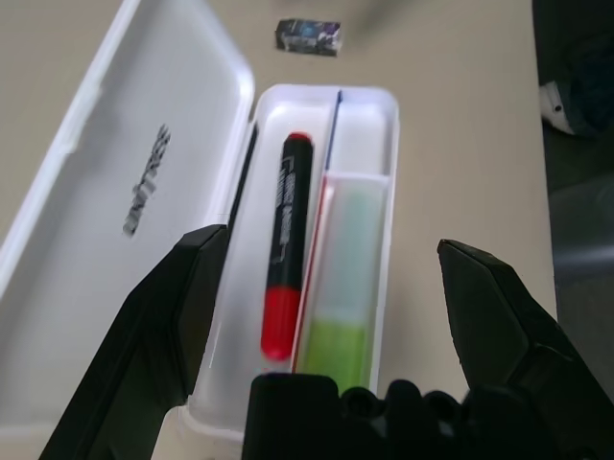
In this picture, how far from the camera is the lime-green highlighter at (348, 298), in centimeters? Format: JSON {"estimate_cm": 18.6}
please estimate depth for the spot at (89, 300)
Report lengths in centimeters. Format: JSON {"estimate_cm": 14.2}
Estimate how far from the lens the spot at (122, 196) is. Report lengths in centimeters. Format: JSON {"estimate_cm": 15.7}
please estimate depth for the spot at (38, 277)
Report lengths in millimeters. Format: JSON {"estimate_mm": 126}
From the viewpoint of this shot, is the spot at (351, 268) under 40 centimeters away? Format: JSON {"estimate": true}
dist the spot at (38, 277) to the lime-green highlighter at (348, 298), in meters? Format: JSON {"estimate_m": 0.126}
